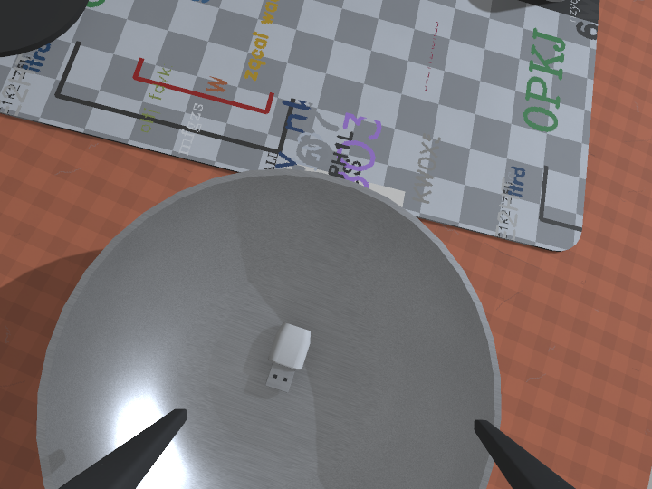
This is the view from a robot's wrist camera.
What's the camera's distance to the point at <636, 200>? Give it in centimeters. Looks like 26.7 centimeters.
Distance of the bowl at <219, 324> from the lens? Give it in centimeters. The camera is 21.5 centimeters from the bowl at <219, 324>.
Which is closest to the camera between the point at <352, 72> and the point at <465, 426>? The point at <465, 426> is nearer the lens.
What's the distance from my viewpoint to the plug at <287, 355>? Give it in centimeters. Roughly 20.7 centimeters from the viewpoint.
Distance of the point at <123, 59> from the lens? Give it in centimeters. The depth is 24.1 centimeters.
